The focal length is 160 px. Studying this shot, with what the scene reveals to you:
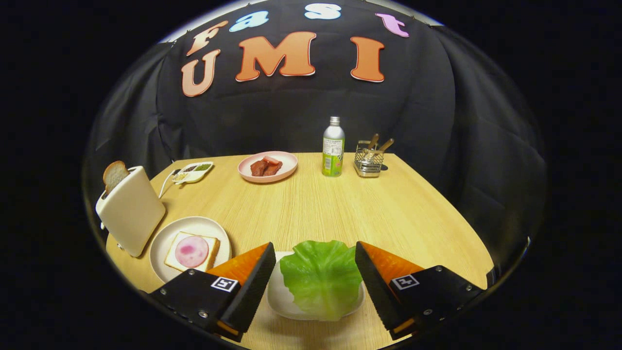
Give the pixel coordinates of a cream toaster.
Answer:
(131, 209)

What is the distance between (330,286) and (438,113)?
0.883 metres

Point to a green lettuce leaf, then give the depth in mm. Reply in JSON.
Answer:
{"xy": [320, 277], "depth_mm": 172}

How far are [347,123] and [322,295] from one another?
27.71 inches

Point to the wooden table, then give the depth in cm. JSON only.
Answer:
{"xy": [340, 209], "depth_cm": 35.2}

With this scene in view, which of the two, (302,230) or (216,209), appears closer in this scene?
(302,230)

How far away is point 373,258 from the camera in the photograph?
0.106 meters

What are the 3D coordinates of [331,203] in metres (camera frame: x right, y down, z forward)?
(0.039, 0.060, 0.371)

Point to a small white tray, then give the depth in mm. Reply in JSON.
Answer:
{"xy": [280, 299], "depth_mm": 156}

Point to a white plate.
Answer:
[163,243]

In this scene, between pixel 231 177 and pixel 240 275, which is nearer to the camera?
pixel 240 275

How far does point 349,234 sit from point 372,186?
0.207 metres

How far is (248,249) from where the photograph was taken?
247mm

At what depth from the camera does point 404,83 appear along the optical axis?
1.672 ft

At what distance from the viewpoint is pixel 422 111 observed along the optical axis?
0.562 m

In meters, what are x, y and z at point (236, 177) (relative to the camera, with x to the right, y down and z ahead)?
(-0.262, -0.017, 0.486)

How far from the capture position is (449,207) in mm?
331

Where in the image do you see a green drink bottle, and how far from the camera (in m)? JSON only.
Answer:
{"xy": [333, 147], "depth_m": 0.430}

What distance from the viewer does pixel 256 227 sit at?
0.297 m

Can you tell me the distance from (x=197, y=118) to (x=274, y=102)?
48.2 cm

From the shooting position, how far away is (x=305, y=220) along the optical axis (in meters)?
0.322

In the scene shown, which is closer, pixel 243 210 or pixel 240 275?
pixel 240 275

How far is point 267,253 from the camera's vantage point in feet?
0.393
